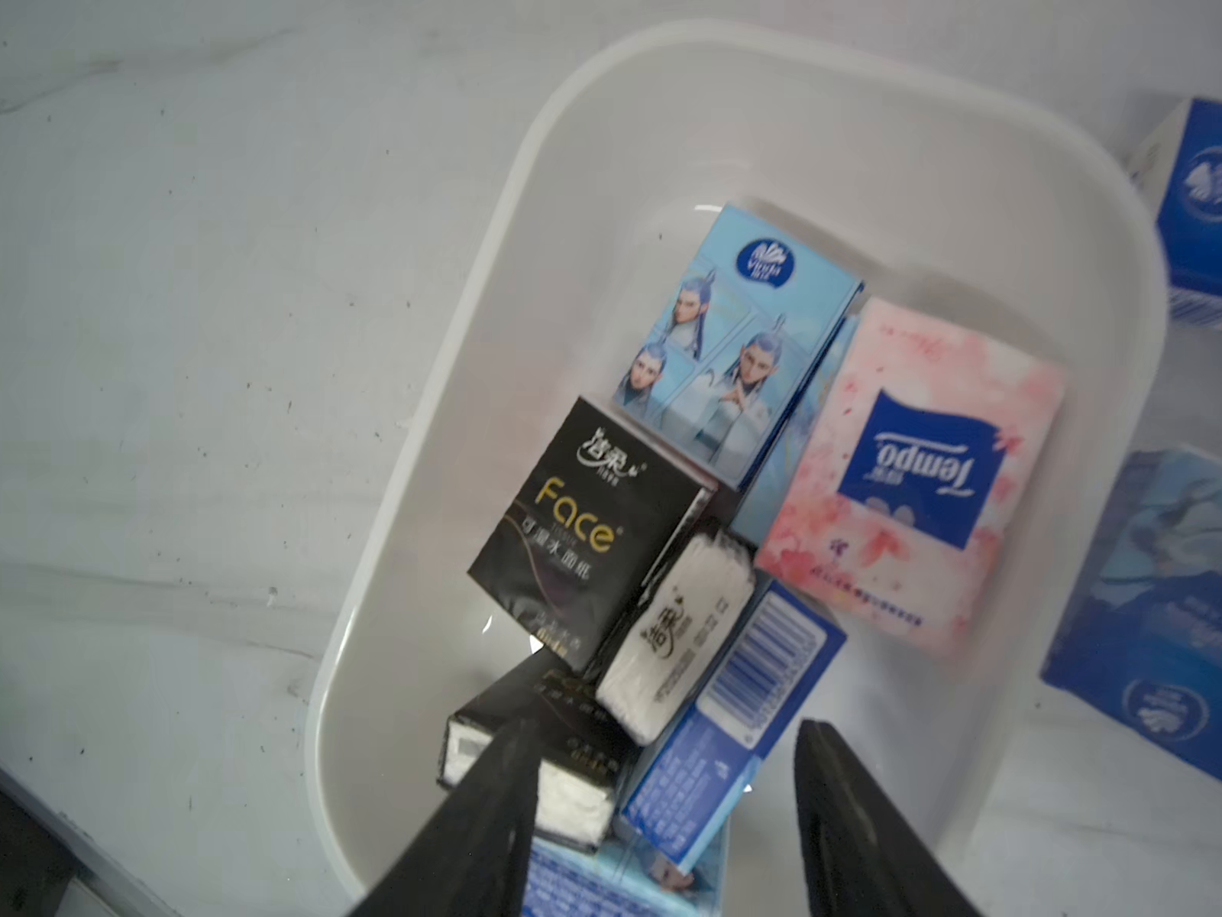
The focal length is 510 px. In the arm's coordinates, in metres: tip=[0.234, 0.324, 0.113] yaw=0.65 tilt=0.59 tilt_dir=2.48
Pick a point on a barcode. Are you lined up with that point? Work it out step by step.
Barcode: pixel (738, 698)
Where the gripper would land: (693, 692)
Error right in the picture ≈ 0.011 m
Error up in the picture ≈ -0.002 m
Picture right, in the arm's axes = (cos(yaw), sin(yaw)) = (cos(0.65), sin(0.65)) = (0.796, 0.605)
Picture up, in the arm's axes = (-sin(yaw), cos(yaw)) = (-0.605, 0.796)
Move = error right × picture right + error up × picture up = 0.011 × (0.796, 0.605) + (-0.002) × (-0.605, 0.796) = (0.010, 0.005) m
Target = tip + move = (0.234, 0.324) + (0.010, 0.005) = (0.244, 0.329) m
Length of the move = √(0.010² + 0.005²) = 0.011 m
Lined up (within 0.02 m)? 0.011 < 0.02, so yes
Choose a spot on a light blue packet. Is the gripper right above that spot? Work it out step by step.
Light blue packet: pixel (734, 340)
Where the gripper would land: (693, 692)
Error right in the picture ≈ 0.009 m
Error up in the picture ≈ 0.093 m
Picture right, in the arm's axes = (cos(yaw), sin(yaw)) = (cos(0.65), sin(0.65)) = (0.796, 0.605)
Picture up, in the arm's axes = (-sin(yaw), cos(yaw)) = (-0.605, 0.796)
Move = error right × picture right + error up × picture up = 0.009 × (0.796, 0.605) + 0.093 × (-0.605, 0.796) = (-0.049, 0.079) m
Target = tip + move = (0.234, 0.324) + (-0.049, 0.079) = (0.185, 0.403) m
Length of the move = √((-0.049)² + 0.079²) = 0.093 m
Lined up (within 0.02 m)? 0.093 ≥ 0.02, so no
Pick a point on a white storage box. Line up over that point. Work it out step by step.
White storage box: pixel (825, 111)
Where the gripper would land: (693, 692)
Error right in the picture ≈ 0.035 m
Error up in the picture ≈ 0.144 m
Picture right, in the arm's axes = (cos(yaw), sin(yaw)) = (cos(0.65), sin(0.65)) = (0.796, 0.605)
Picture up, in the arm's axes = (-sin(yaw), cos(yaw)) = (-0.605, 0.796)
Move = error right × picture right + error up × picture up = 0.035 × (0.796, 0.605) + 0.144 × (-0.605, 0.796) = (-0.059, 0.136) m
Target = tip + move = (0.234, 0.324) + (-0.059, 0.136) = (0.175, 0.460) m
Length of the move = √((-0.059)² + 0.136²) = 0.148 m
Already lined up (within 0.02 m)? 0.148 ≥ 0.02, so no
